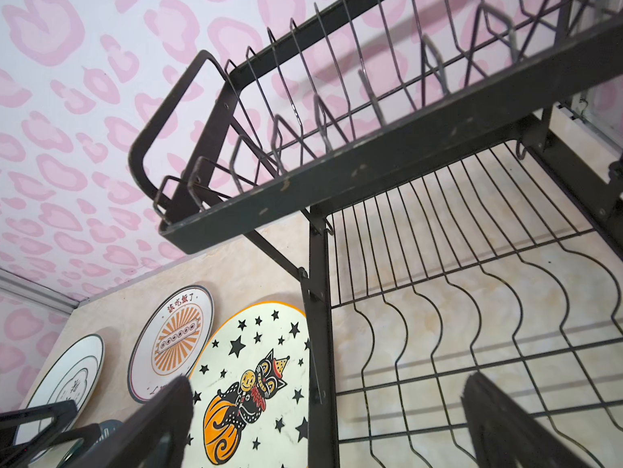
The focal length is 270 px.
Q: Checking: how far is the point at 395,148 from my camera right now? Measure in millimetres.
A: The depth is 101 mm.
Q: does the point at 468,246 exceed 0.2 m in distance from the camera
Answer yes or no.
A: Yes.
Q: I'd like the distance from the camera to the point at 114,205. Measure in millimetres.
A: Roughly 551 mm.
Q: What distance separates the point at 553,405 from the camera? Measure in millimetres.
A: Depth: 201 mm.
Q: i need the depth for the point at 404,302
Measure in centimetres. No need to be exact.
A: Close to 31 cm.
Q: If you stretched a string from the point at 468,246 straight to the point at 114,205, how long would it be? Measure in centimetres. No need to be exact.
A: Roughly 62 cm.
